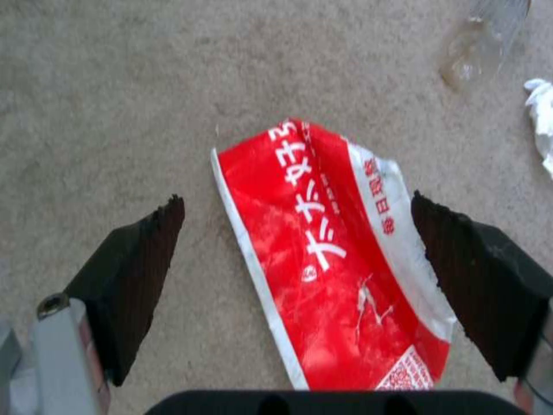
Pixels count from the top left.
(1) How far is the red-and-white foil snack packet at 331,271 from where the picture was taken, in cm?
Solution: 16.2
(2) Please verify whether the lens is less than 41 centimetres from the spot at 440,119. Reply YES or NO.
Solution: YES
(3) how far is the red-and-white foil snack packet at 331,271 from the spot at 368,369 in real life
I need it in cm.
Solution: 4.4
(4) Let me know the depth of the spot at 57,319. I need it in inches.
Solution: 2.5
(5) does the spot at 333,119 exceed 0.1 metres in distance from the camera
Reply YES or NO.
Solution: YES
